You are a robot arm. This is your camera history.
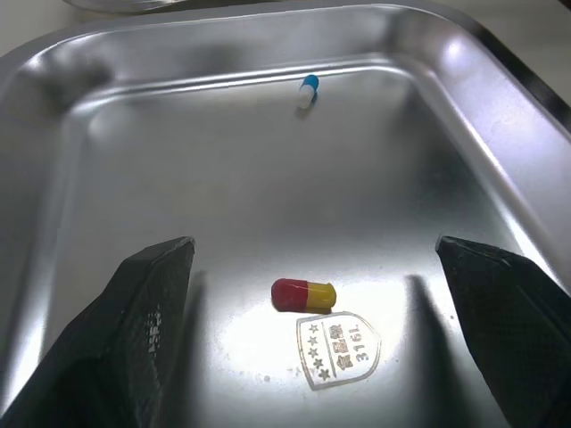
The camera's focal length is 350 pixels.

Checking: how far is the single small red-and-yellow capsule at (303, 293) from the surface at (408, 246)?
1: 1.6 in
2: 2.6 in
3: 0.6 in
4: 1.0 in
1
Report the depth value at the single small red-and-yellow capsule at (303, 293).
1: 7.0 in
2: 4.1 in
2
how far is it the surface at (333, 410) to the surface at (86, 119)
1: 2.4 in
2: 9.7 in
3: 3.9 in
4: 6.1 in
4
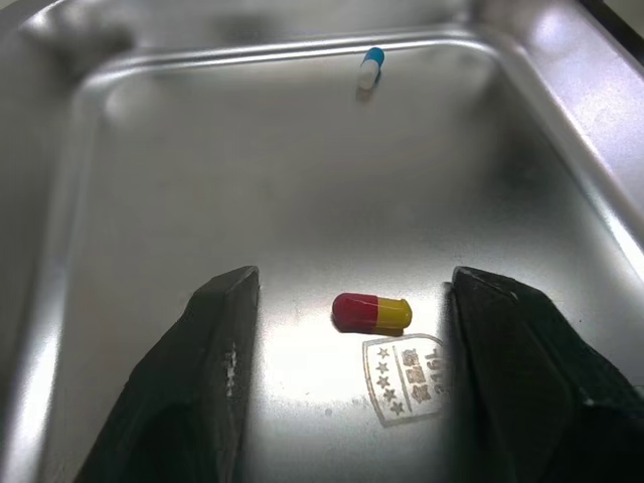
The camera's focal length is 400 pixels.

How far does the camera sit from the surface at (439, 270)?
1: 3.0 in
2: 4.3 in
2
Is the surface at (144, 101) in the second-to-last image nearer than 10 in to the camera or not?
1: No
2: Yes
2
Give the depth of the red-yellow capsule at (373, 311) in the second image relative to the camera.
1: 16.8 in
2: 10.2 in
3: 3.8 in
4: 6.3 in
3
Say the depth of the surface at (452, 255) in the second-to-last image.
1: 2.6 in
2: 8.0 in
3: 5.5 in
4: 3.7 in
4
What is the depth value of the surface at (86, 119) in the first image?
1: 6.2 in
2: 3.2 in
1
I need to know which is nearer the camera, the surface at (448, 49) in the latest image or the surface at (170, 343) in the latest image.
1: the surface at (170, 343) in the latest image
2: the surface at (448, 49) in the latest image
1
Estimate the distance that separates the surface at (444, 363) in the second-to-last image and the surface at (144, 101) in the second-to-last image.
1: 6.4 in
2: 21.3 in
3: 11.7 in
1
